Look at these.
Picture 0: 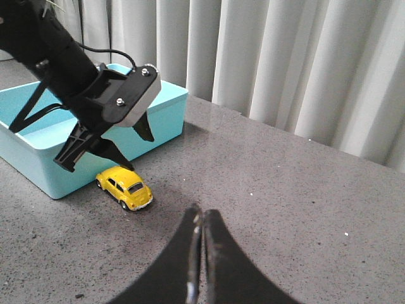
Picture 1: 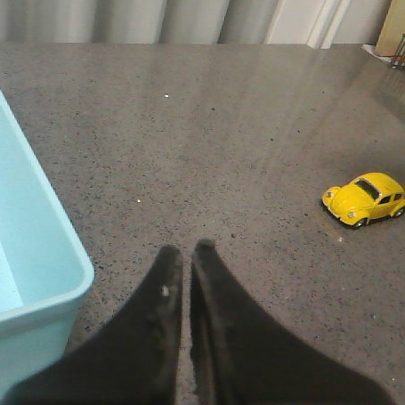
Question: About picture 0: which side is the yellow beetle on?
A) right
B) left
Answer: B) left

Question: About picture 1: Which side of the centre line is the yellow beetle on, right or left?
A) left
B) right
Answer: B) right

